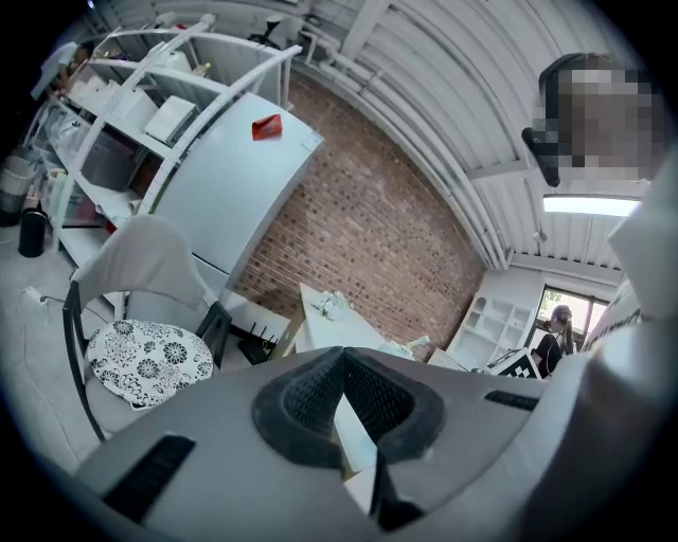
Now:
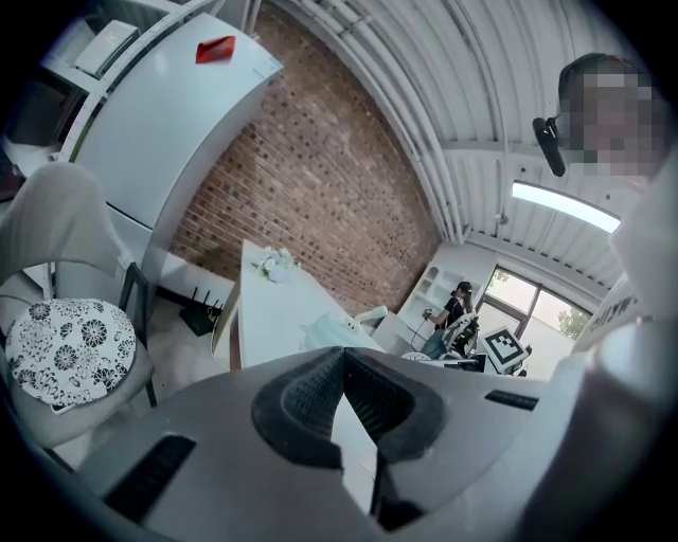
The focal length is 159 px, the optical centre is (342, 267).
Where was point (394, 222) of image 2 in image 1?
[435, 257]
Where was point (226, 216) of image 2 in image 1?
[283, 263]
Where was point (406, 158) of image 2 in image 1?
[438, 194]
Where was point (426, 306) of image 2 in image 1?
[476, 340]
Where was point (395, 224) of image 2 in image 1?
[436, 259]
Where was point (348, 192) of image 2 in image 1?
[387, 234]
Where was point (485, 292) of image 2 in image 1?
[537, 316]
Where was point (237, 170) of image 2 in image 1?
[292, 224]
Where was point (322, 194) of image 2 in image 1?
[365, 239]
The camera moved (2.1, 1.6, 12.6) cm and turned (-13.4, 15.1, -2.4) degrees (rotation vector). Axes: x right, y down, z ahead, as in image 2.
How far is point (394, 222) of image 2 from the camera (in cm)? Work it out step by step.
In image 1: (435, 257)
Lens distortion: too large to triangulate
Depth ≈ 199.3 cm
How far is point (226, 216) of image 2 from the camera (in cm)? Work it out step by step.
In image 1: (283, 263)
Lens distortion: too large to triangulate
Depth ≈ 98.0 cm
